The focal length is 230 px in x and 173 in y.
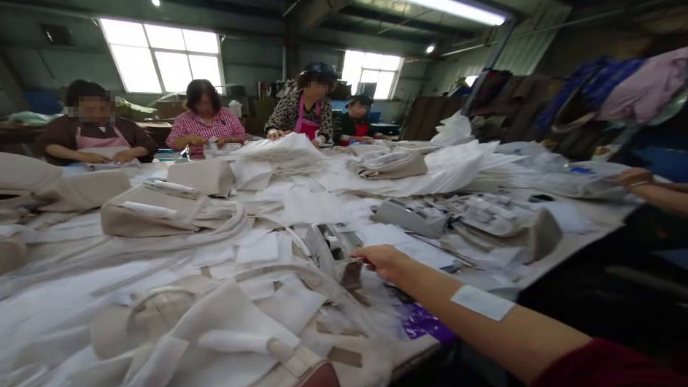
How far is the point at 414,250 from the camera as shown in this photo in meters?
0.56

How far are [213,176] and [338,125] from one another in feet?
5.91

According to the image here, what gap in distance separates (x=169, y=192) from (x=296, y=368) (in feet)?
2.41

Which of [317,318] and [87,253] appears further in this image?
[87,253]

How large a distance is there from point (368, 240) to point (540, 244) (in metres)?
0.49

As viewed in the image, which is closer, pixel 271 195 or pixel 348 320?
pixel 348 320

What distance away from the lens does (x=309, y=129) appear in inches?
69.58

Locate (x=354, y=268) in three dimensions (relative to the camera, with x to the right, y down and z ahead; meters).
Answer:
(0.021, 0.211, 0.474)

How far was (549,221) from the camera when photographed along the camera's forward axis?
88.0 centimetres

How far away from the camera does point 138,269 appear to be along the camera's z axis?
0.42 metres

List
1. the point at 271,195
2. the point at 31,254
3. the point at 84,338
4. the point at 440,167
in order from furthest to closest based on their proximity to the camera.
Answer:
1. the point at 440,167
2. the point at 271,195
3. the point at 31,254
4. the point at 84,338

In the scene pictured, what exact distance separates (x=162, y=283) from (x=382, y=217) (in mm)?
690

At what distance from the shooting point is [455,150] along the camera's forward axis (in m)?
1.33

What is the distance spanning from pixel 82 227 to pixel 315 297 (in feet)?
2.52

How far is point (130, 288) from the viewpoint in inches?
14.12

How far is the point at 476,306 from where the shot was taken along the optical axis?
30.9 centimetres

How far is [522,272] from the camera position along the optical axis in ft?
2.22

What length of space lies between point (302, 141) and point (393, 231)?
742 millimetres

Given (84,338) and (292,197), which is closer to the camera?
(84,338)

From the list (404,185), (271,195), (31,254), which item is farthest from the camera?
(404,185)

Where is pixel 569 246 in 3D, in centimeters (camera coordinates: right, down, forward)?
(70.6, 23.7, 89.4)

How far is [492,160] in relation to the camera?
123.4 cm

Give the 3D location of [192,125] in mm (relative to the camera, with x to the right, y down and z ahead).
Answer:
(-1030, -621, 1434)
